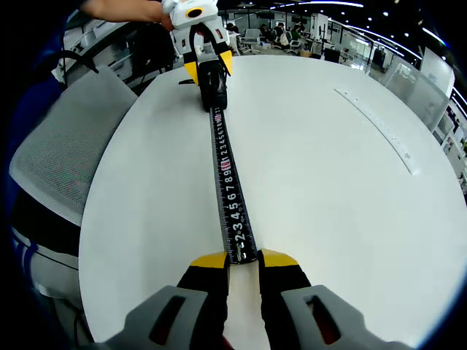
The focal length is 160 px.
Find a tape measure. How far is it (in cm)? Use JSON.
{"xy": [238, 240], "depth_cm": 11.9}
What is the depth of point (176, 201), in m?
0.160
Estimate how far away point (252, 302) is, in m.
0.101
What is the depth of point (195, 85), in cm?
34.5
